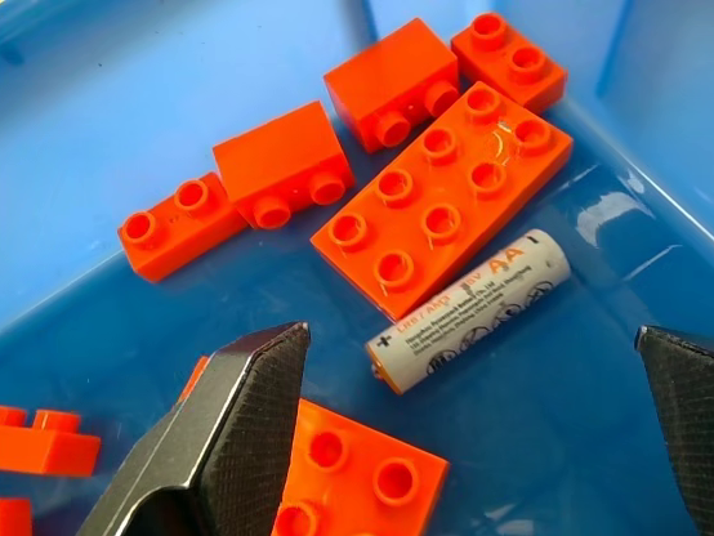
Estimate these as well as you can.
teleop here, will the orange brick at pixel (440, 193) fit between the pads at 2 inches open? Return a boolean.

True

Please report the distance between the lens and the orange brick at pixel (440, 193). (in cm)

12.6 centimeters.

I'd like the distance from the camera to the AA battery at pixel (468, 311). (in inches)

4.5 inches.

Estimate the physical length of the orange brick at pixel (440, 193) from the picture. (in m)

0.062 meters.

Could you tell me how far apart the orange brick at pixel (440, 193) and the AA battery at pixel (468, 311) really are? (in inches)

1.3 inches.

